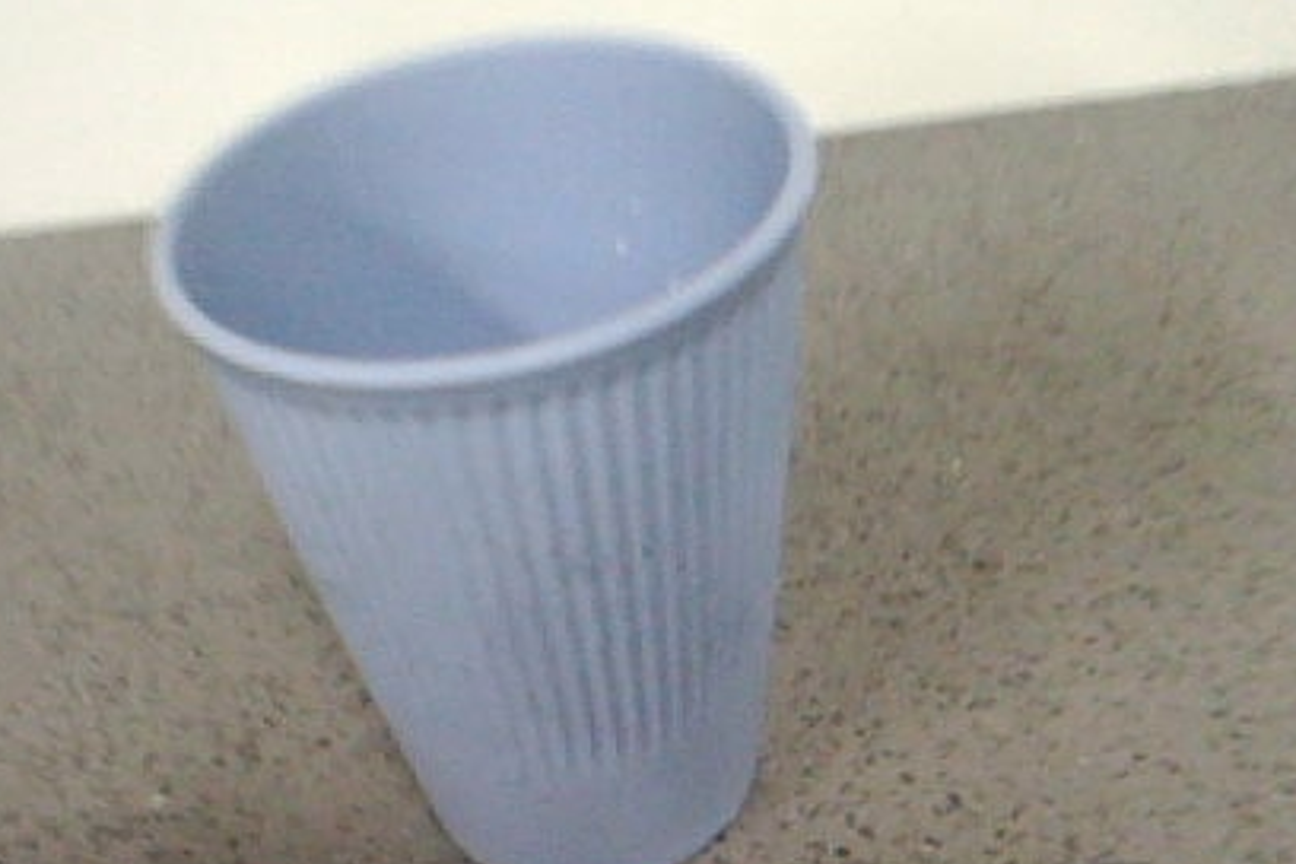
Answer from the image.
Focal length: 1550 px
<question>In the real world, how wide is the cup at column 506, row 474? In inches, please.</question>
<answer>approx. 2.7 in</answer>
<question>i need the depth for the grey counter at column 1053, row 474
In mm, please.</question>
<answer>approx. 300 mm</answer>
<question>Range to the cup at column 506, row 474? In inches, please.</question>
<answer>approx. 6.8 in</answer>
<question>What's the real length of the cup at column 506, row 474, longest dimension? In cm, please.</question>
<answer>approx. 11.0 cm</answer>
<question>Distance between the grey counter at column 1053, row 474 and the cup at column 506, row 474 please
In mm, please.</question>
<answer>approx. 163 mm</answer>
